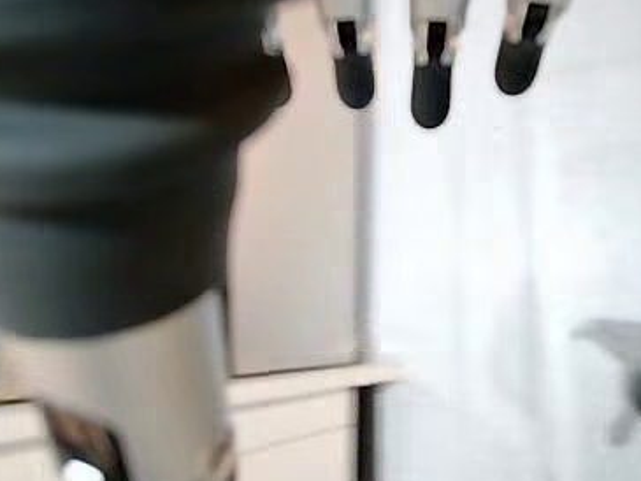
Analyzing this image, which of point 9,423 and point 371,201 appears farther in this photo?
point 371,201

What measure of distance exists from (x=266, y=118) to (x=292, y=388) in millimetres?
627

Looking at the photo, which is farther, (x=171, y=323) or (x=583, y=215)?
(x=583, y=215)

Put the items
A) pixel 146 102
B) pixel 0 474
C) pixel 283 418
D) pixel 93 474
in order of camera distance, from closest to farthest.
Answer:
pixel 146 102 < pixel 93 474 < pixel 0 474 < pixel 283 418

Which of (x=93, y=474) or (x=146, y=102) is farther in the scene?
(x=93, y=474)

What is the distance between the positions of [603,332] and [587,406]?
9.6cm

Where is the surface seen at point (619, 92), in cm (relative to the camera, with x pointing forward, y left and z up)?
(72.6, -40.5, 20.1)

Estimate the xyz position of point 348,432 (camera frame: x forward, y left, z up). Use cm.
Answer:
(75.6, -4.1, -26.3)

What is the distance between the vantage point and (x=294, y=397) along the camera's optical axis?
682 mm

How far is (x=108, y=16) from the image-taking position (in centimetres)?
5.4

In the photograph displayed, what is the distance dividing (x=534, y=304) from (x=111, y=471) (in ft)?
2.37

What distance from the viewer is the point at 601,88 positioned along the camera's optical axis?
742mm

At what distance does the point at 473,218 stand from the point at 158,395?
0.78 meters

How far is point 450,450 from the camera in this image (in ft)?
2.65

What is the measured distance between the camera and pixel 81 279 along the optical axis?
0.08 m

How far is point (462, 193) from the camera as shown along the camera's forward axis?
2.835ft

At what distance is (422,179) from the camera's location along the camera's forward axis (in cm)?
92.1

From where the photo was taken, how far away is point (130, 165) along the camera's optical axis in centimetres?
6.4

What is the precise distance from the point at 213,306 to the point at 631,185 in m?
0.73

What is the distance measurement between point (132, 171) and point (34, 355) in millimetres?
46

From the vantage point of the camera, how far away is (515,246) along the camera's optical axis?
0.79 metres

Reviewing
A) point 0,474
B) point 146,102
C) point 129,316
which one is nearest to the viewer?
point 146,102

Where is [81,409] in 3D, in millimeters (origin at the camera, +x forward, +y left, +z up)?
(110, 45, -32)
